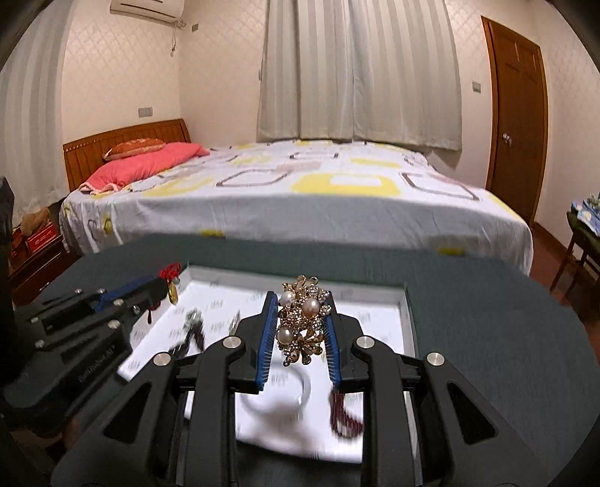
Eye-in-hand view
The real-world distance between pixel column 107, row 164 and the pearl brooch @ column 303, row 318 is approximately 158.7 centimetres.
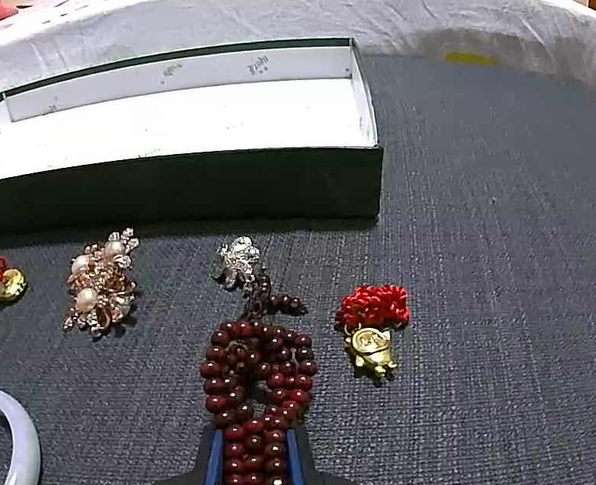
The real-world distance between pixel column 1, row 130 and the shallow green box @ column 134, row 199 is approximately 28.2 centimetres.
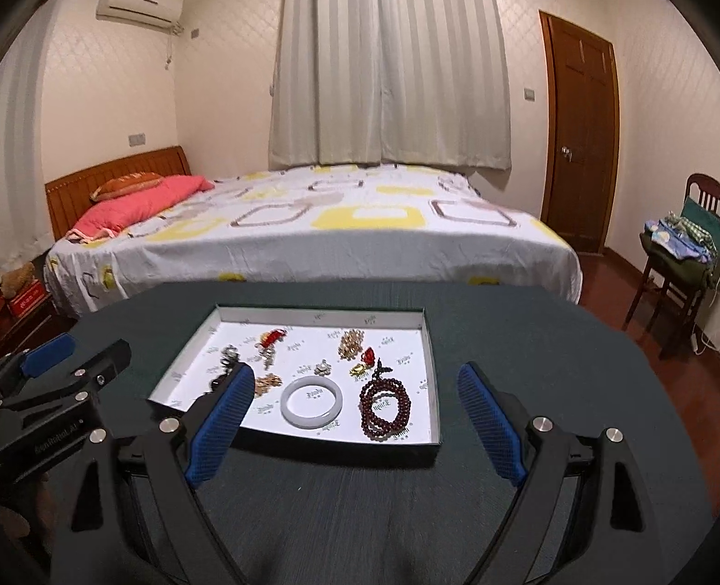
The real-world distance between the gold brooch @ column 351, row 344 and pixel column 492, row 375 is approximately 19.2 centimetres.
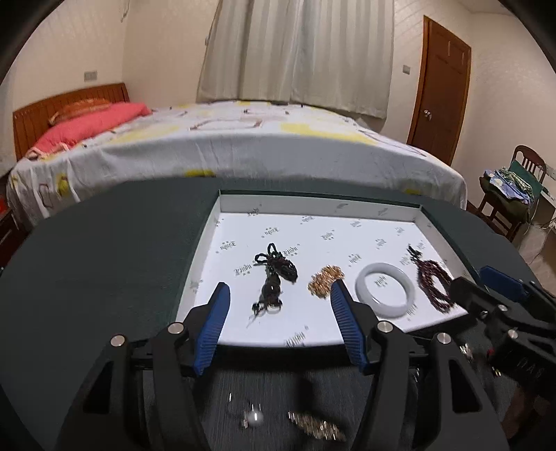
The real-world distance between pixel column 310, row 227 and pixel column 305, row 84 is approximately 167.8 centimetres.
